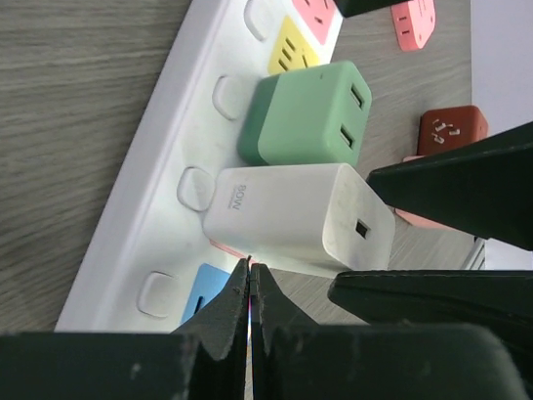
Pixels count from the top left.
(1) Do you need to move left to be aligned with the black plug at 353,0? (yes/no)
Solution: no
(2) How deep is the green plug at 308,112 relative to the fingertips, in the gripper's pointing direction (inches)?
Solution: 1.7in
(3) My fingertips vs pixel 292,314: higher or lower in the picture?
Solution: higher
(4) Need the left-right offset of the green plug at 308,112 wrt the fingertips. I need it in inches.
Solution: right 0.9in
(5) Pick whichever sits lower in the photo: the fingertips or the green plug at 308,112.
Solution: the fingertips
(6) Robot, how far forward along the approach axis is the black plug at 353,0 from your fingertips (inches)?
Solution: 5.7in
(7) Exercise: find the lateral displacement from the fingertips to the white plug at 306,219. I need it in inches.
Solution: right 0.7in
